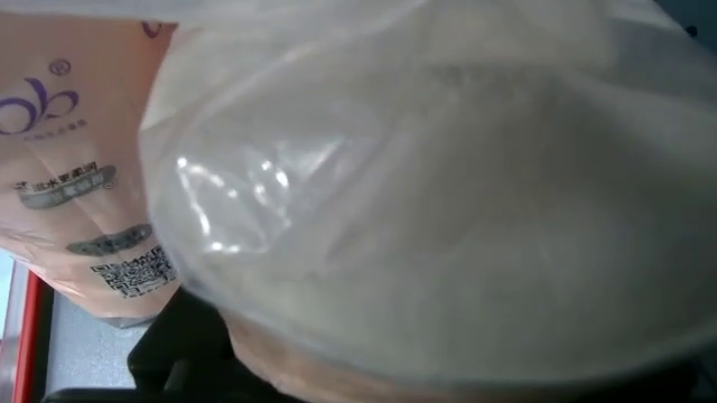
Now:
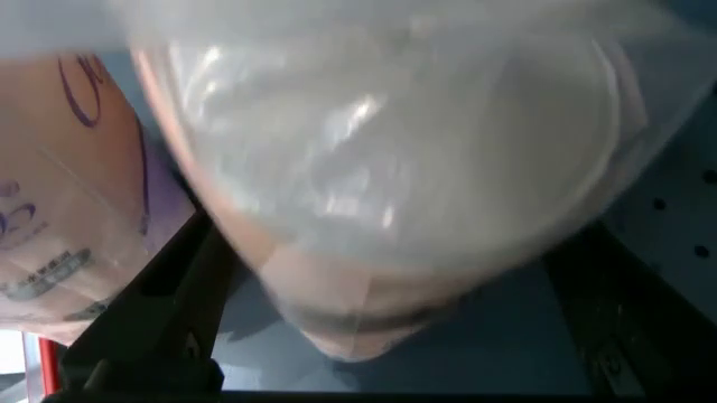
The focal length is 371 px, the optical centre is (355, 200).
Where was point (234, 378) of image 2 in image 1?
hidden
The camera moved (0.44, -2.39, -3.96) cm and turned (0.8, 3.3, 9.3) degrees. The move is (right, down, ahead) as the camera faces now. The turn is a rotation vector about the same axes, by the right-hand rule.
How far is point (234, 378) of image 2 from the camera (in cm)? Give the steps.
Match in image 1: hidden, so can't triangulate
Estimated depth ≈ 21.3 cm
